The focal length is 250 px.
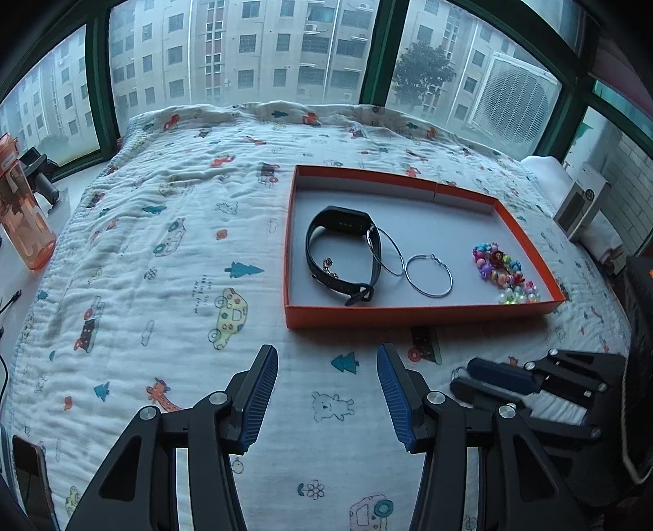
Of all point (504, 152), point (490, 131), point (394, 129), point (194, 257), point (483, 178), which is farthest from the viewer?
point (504, 152)

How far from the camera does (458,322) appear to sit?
0.190 meters

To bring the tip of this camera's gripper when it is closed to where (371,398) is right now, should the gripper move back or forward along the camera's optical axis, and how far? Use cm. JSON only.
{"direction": "forward", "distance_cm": 2.1}

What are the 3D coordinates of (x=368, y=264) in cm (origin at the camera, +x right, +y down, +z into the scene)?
(3.7, -1.7, 22.1)

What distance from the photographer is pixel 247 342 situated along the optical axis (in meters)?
0.165

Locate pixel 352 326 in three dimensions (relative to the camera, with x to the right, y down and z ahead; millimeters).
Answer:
(18, 30, 175)

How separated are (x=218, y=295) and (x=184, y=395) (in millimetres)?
82

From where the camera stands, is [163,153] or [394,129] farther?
[394,129]

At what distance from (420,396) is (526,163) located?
30.79 inches

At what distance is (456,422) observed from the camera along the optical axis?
0.206 ft

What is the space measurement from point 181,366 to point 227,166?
0.852 ft

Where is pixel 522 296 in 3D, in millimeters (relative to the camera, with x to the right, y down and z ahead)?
(202, 13, 202)

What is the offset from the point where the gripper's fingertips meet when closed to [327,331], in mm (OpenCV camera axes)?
(1, -1, 48)

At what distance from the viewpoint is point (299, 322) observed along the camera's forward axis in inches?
6.60

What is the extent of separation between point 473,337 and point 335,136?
15.16 inches

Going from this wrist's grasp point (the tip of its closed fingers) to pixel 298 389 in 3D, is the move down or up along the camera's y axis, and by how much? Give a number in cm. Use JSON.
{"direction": "down", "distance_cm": 3.3}

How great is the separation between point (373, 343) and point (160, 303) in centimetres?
17.1

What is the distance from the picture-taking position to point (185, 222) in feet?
0.751

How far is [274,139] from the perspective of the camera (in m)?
0.352

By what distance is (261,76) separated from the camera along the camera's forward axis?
0.362 m

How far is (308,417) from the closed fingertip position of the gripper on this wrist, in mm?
50

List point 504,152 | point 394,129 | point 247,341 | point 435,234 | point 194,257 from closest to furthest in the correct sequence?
point 247,341 → point 194,257 → point 435,234 → point 394,129 → point 504,152

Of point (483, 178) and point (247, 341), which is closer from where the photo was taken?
point (247, 341)

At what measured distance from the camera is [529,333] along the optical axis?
0.198 metres

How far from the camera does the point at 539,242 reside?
31.2 centimetres

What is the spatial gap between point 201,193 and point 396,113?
42.1 centimetres

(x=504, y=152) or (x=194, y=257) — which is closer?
(x=194, y=257)
